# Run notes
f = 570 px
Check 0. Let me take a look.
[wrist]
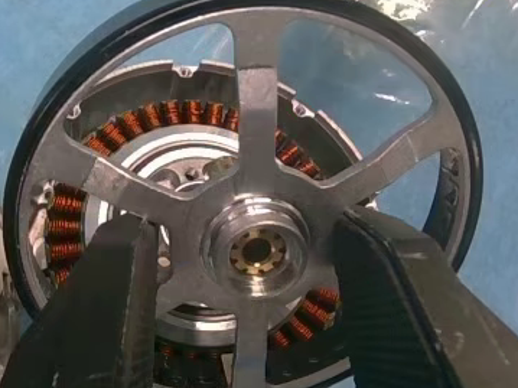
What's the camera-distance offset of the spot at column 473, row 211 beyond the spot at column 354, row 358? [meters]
roughly 0.02 metres
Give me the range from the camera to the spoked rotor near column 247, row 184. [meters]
roughly 0.09 metres
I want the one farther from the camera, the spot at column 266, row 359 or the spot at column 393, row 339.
the spot at column 266, row 359
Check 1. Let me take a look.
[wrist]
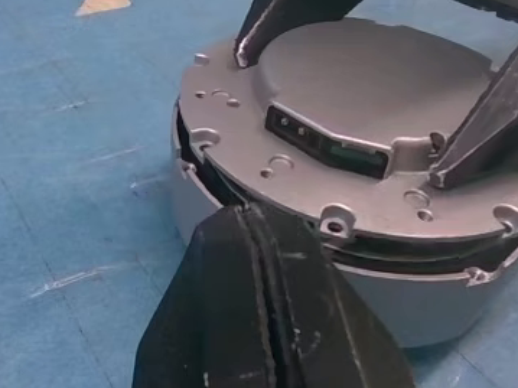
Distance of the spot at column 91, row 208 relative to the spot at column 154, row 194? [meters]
roughly 0.02 metres
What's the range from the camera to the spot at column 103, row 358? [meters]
roughly 0.13 metres
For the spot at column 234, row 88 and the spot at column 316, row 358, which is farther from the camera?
the spot at column 234, row 88
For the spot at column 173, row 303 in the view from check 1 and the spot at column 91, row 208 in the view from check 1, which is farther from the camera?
the spot at column 91, row 208 in the view from check 1
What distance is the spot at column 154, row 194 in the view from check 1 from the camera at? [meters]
roughly 0.17 metres
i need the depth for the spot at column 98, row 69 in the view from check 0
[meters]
roughly 0.08 metres
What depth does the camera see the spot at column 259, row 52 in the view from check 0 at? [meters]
roughly 0.09 metres
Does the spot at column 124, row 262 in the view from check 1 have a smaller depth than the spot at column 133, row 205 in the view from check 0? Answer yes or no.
no
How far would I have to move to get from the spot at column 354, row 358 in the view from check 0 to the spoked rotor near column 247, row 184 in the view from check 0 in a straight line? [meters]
roughly 0.03 metres
